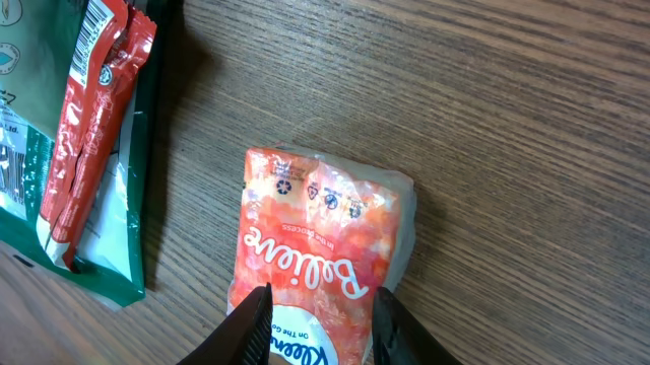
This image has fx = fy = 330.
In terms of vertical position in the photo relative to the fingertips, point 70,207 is further up.
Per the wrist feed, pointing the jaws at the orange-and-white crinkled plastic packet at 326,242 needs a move up.
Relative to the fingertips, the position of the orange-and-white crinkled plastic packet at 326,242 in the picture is higher.
